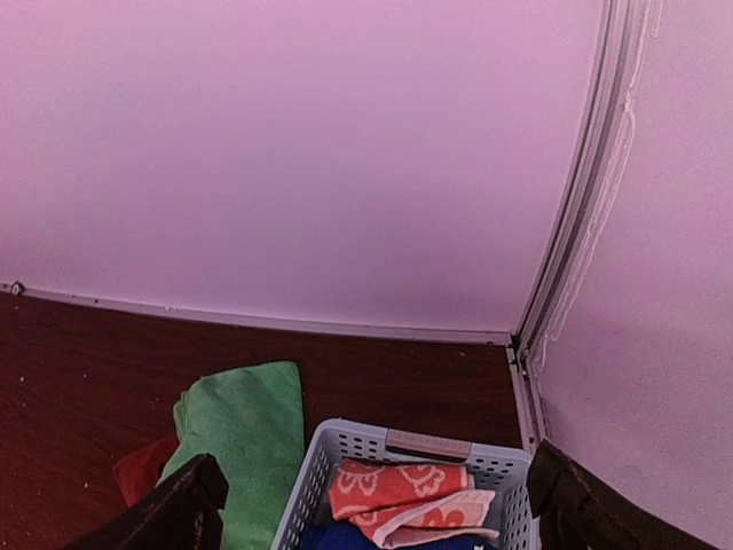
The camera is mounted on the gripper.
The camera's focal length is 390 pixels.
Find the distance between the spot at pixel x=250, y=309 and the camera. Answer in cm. The camera is 57.0cm from the spot at pixel x=250, y=309.
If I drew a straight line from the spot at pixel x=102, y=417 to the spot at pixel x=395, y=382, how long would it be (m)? It's about 0.401m.
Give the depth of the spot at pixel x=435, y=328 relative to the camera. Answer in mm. Roughly 559mm.
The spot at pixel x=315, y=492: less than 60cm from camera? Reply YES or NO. YES
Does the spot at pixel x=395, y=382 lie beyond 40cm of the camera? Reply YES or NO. YES
